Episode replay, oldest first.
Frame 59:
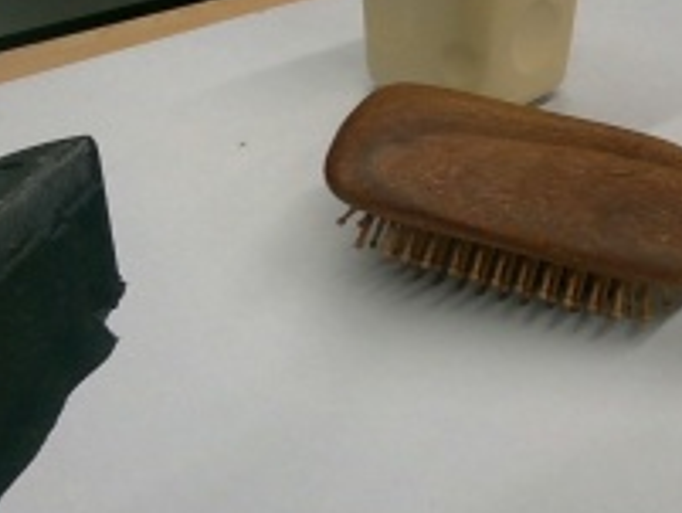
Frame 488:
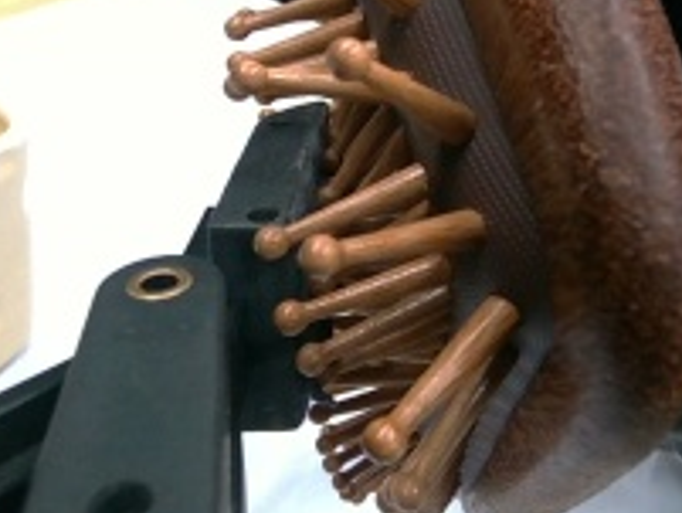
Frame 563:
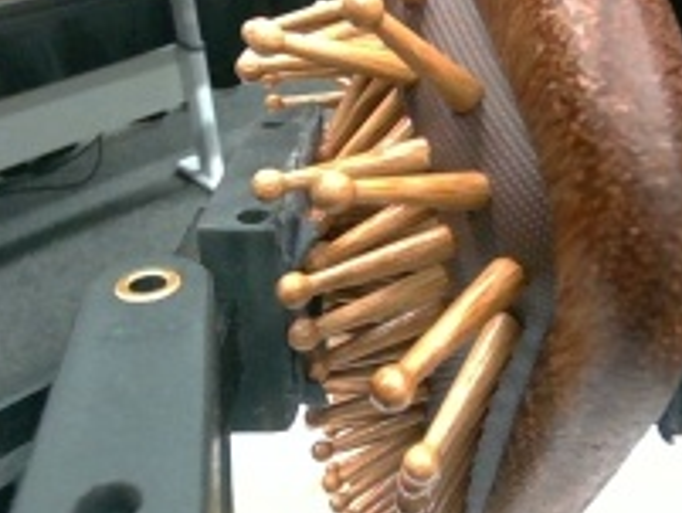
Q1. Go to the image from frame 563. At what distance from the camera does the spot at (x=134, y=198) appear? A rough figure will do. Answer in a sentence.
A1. From where the picture was taken, the spot at (x=134, y=198) is about 1.98 m away.

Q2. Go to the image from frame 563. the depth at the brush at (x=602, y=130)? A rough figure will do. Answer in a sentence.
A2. The camera depth at the brush at (x=602, y=130) is 0.06 m.

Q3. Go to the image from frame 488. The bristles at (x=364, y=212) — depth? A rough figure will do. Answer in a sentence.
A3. From the look of it, the bristles at (x=364, y=212) are 0.09 m from the camera.

